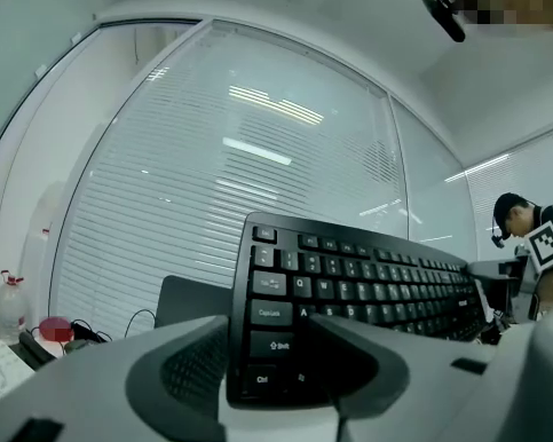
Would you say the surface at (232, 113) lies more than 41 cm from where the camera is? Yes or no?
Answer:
Yes
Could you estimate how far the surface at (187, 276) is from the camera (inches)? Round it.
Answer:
It's about 15 in away.
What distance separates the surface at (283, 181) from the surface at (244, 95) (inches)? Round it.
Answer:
~15 in
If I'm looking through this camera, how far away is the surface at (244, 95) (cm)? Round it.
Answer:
It's 59 cm away.
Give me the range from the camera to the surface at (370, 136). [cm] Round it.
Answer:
76 cm from the camera.
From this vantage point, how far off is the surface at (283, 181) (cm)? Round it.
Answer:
54 cm, roughly.
